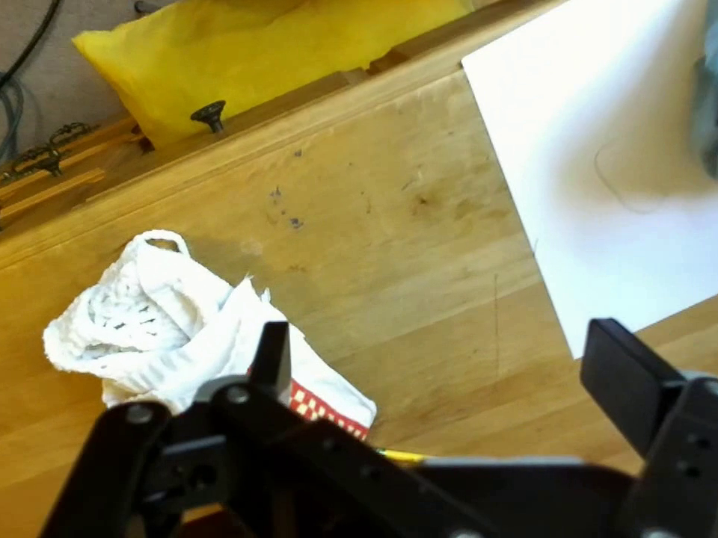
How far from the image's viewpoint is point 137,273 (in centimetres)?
32.8

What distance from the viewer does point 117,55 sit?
0.56 metres

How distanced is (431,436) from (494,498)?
433 mm

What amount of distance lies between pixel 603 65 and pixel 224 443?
35.6cm

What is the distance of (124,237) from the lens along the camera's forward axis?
370 mm

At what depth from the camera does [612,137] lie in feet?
1.28

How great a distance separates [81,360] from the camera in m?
0.34

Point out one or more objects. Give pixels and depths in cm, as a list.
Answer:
- towel (178, 322): 35.6 cm
- bare desktop (395, 223): 39.7 cm
- yellow bag (274, 60): 55.0 cm

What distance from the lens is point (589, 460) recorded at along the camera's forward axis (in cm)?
54.5

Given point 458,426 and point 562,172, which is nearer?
point 562,172

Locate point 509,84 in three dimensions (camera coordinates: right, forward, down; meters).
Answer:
(0.097, 0.360, -0.120)

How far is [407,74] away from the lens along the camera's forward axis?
0.35 meters

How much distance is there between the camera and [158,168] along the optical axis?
0.37 metres

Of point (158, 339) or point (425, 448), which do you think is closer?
point (158, 339)

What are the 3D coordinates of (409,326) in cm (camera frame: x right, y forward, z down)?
(4.0, 44.3, 4.7)

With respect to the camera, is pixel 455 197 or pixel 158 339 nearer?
pixel 158 339

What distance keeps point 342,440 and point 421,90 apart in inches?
11.84

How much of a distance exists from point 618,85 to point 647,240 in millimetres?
129
